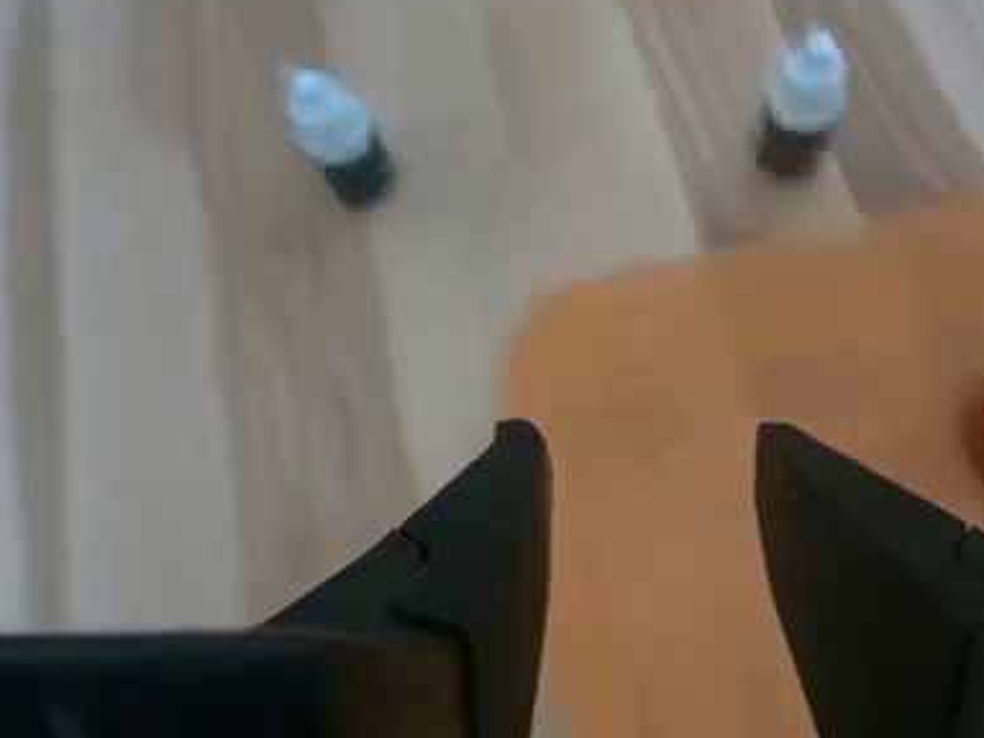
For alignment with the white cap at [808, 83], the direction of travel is right.
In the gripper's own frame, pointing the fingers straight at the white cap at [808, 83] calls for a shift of 4.3 centimeters right and 3.7 centimeters up.
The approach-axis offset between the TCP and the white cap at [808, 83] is 10.4 centimeters.
